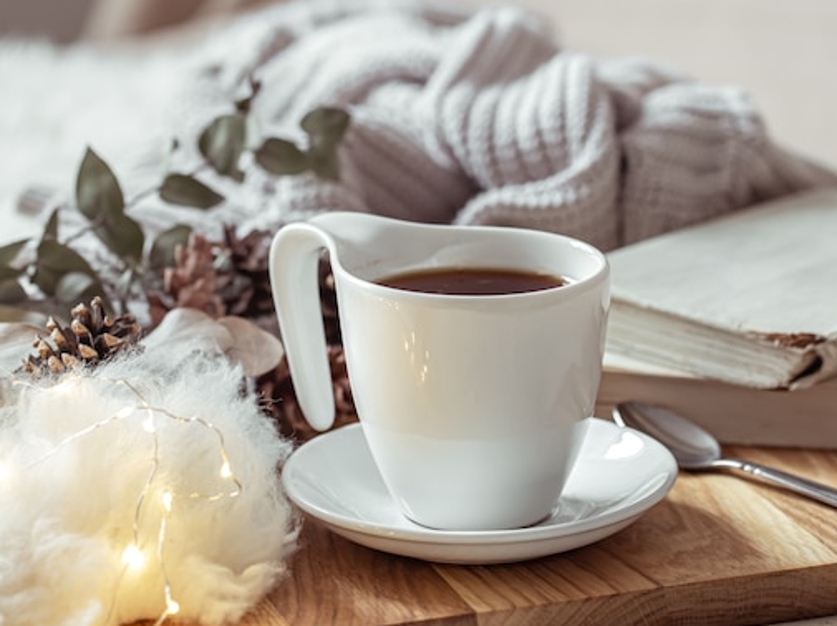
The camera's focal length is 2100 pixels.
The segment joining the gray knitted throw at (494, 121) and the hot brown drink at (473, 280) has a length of 11in.
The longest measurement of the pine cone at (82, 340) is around 2in.
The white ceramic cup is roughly 5in across.
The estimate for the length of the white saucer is 5in.
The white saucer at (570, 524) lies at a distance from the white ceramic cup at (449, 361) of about 3in.
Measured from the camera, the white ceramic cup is 29in away.
